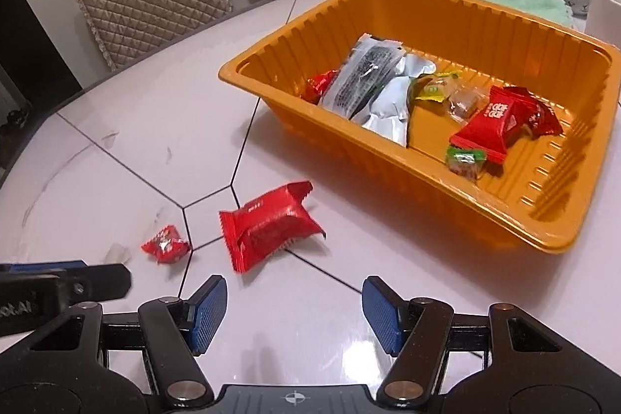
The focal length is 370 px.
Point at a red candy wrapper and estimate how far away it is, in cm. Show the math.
Location: (274, 219)
Endpoints: (260, 196), (281, 247)
Apparent span = sqrt((281 - 260)**2 + (247 - 196)**2) = 55 px
Physical span ~ 3.6 cm
Distance from the camera = focal length * physical span / apparent span = 370 * 3.6 / 55 = 24.2 cm
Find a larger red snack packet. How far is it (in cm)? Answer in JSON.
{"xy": [492, 128], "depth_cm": 23.3}
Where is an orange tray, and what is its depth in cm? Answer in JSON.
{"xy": [580, 85], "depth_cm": 23.2}
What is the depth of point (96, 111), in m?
0.45
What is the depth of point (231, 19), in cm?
52.1
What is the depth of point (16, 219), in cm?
36.0
